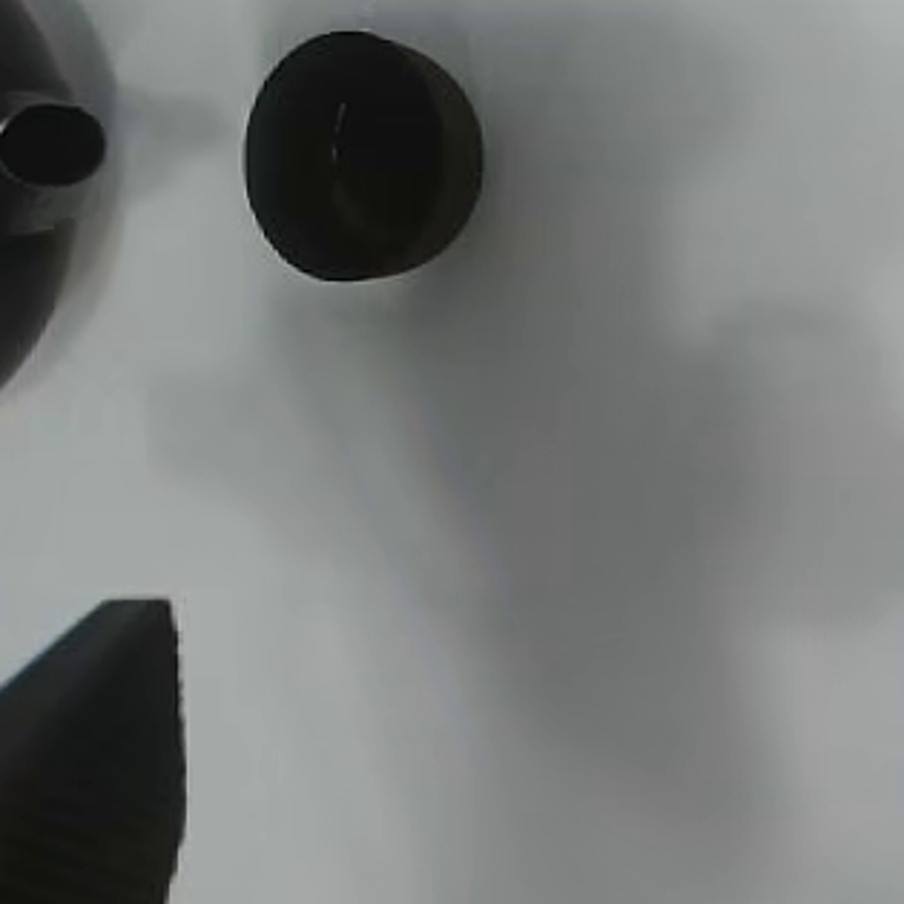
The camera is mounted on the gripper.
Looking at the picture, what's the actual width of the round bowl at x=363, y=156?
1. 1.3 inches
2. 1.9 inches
2. 1.9 inches
